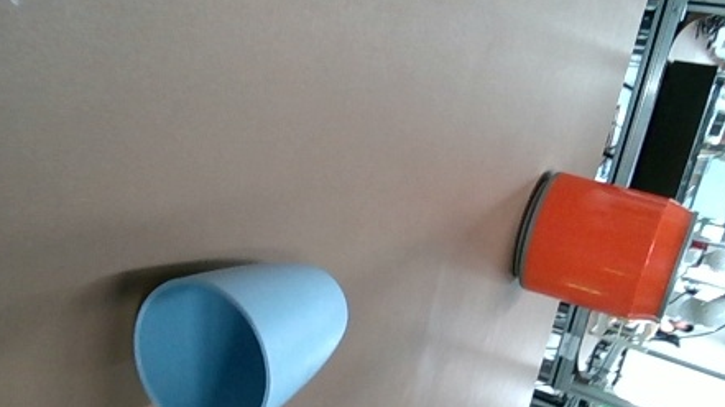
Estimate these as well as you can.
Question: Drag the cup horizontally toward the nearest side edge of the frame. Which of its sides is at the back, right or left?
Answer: right

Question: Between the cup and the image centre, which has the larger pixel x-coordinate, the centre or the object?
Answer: the centre

